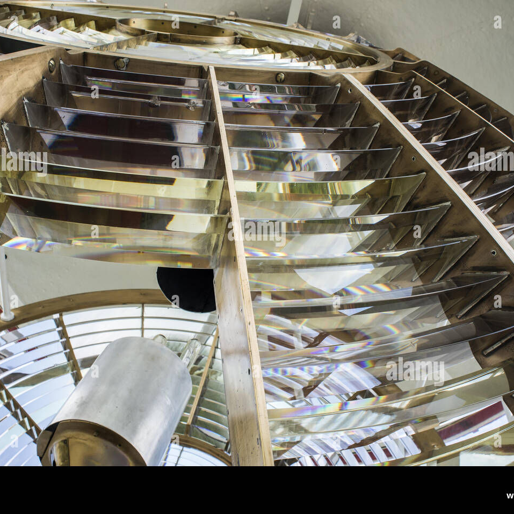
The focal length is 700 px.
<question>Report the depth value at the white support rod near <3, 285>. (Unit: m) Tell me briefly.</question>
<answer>Roughly 1.91 m.</answer>
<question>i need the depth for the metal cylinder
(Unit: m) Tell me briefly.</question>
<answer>Maybe 1.16 m.</answer>
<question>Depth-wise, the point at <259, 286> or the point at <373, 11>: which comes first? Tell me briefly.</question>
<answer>The point at <259, 286> is nearer the lens.</answer>
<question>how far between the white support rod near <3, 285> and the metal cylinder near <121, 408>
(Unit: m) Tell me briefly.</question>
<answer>They're about 0.91 m apart.</answer>
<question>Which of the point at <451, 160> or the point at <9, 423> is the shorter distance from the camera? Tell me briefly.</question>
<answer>The point at <451, 160> is closer to the camera.</answer>
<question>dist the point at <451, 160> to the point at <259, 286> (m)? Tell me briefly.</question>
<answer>Straight line: 0.44 m.</answer>
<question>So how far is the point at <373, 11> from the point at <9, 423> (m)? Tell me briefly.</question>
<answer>My estimate is 1.55 m.</answer>
